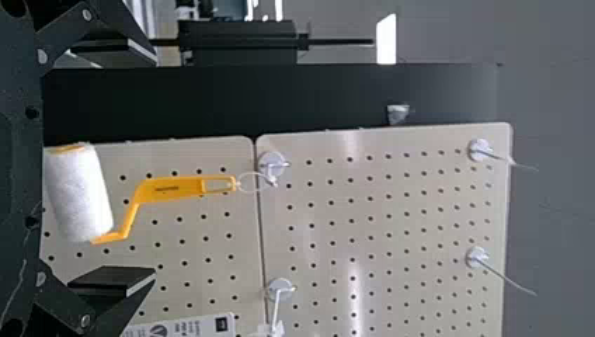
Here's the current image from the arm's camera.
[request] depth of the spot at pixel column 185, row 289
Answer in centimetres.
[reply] 39
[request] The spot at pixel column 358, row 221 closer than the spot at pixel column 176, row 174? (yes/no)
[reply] No.
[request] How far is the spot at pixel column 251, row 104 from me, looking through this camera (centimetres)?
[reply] 40
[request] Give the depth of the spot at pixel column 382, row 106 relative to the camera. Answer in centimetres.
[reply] 45
